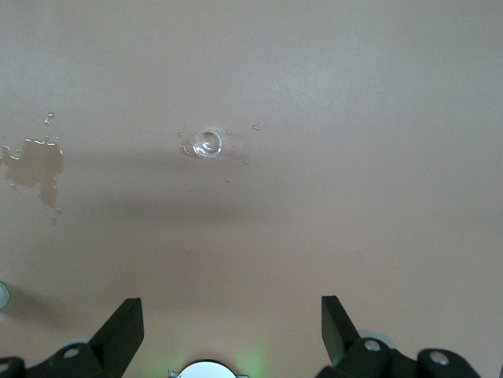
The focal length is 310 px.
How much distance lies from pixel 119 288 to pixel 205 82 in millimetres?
474

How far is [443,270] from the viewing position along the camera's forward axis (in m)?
0.659

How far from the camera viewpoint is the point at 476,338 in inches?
27.58

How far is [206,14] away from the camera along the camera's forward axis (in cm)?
53.7

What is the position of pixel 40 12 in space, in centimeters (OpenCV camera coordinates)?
(-37.8, -31.4, 53.6)

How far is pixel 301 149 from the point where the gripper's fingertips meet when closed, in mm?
466

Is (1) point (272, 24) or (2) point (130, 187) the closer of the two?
(1) point (272, 24)

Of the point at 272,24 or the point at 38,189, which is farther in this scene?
the point at 38,189

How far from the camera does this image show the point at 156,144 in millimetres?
592

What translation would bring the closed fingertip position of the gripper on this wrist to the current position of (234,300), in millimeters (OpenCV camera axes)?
(-31, 185, 512)

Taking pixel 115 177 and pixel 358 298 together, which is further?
pixel 358 298

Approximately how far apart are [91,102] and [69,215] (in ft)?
0.788

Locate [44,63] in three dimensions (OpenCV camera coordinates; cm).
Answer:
(-38.6, -23.5, 55.6)

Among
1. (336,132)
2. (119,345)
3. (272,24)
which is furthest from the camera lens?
(336,132)

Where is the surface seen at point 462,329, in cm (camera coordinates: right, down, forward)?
(48.2, 32.1, 69.5)

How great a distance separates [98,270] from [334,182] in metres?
0.535

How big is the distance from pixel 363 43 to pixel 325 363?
69.9 centimetres

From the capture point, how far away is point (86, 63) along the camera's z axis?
21.89 inches

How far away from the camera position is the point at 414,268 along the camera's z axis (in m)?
0.658

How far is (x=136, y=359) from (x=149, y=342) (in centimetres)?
5.7

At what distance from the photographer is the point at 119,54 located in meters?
0.552

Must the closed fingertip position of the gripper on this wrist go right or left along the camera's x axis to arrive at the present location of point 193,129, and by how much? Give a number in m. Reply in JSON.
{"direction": "left", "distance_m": 0.106}

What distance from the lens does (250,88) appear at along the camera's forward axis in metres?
0.568

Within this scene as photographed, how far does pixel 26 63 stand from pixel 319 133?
22.12 inches

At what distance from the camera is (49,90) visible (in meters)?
0.568

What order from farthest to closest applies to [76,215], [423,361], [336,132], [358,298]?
[358,298], [76,215], [336,132], [423,361]

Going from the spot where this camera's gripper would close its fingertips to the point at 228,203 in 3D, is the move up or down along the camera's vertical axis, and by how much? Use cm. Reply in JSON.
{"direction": "up", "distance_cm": 3.3}
